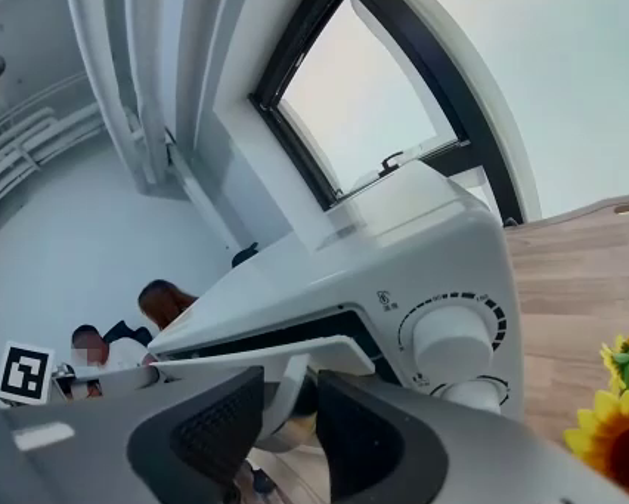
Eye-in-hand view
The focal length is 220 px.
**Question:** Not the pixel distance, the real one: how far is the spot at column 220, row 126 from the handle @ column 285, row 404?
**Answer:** 141.6 cm

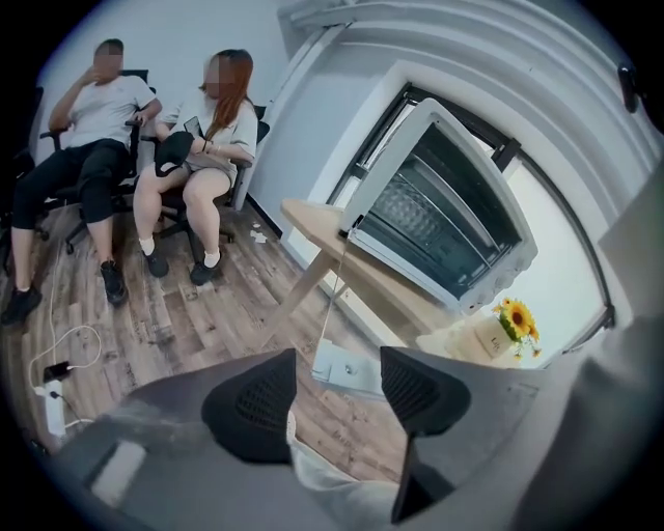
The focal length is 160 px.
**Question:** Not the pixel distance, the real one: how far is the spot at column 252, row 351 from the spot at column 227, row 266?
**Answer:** 59.8 cm

